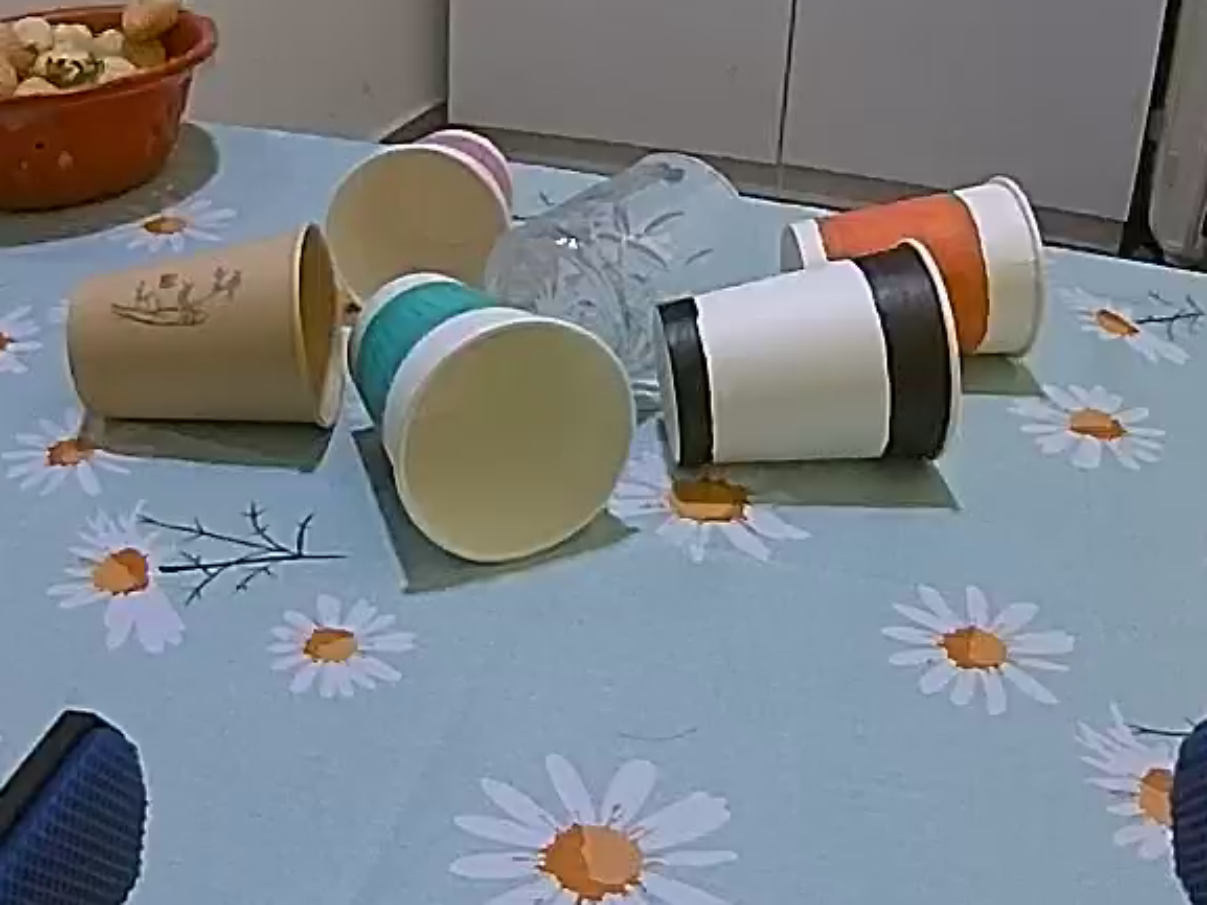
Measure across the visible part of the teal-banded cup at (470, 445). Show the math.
True size ~ 7.2 cm
Edge pixels: (433, 541), (524, 312)
Size in pixels = sqrt((524 - 433)**2 + (541 - 312)**2) = 246 px
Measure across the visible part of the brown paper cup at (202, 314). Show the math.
True size ~ 5.6 cm
Edge pixels: (202, 253), (202, 419)
Size in pixels = 419 - 253 = 166 px
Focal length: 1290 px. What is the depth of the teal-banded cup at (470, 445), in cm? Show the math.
Depth = focal length * true size / size in pixels = 1290 * 7.2 / 246 = 37.8 cm
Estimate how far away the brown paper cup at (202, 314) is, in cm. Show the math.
Depth = focal length * true size / size in pixels = 1290 * 5.6 / 166 = 43.5 cm
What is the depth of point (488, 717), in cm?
32.4
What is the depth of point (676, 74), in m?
1.794
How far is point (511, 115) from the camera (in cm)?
188.9
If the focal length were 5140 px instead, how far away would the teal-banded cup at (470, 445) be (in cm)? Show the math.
Depth = focal length * true size / size in pixels = 5140 * 7.2 / 246 = 150.4 cm
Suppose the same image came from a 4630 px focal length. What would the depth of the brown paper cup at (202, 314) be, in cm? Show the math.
Depth = focal length * true size / size in pixels = 4630 * 5.6 / 166 = 156.2 cm
